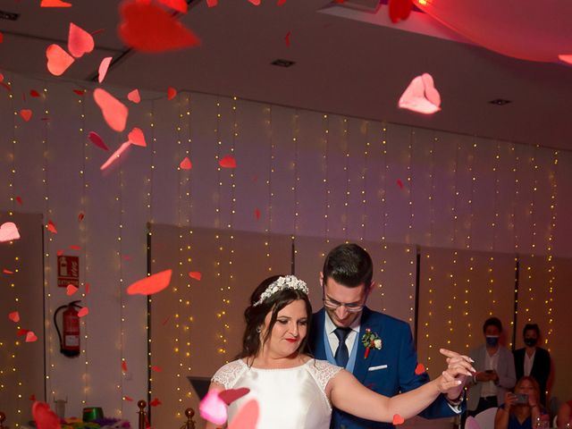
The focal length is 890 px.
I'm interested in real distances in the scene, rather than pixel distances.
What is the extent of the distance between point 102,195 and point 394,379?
4.16 meters

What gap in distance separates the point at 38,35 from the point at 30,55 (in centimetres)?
52

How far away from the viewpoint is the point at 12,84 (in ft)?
22.1

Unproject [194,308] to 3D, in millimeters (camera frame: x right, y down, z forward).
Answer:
(-751, 773, 7293)

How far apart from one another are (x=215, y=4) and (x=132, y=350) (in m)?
3.17

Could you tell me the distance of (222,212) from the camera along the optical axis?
7.56 m

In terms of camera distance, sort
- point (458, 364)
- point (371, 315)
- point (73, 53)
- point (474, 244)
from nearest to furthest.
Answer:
point (458, 364), point (371, 315), point (73, 53), point (474, 244)

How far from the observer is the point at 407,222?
8.56 m

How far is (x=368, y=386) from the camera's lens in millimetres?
3387

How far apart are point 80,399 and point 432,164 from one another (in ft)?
13.2

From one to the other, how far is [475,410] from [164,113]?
379 centimetres

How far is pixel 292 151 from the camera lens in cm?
795

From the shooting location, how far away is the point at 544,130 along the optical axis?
857 centimetres

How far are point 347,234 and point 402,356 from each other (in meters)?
4.77

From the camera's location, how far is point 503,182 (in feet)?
30.1

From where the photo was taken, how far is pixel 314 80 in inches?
268

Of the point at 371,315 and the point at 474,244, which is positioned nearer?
the point at 371,315

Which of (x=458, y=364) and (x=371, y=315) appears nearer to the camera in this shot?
(x=458, y=364)

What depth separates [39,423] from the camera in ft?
9.71

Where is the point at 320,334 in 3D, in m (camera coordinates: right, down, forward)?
(0.13, 0.47, 3.44)

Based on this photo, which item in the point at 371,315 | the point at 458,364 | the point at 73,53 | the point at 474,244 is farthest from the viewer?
the point at 474,244

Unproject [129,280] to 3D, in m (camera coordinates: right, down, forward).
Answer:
(-1.26, 0.53, 7.12)
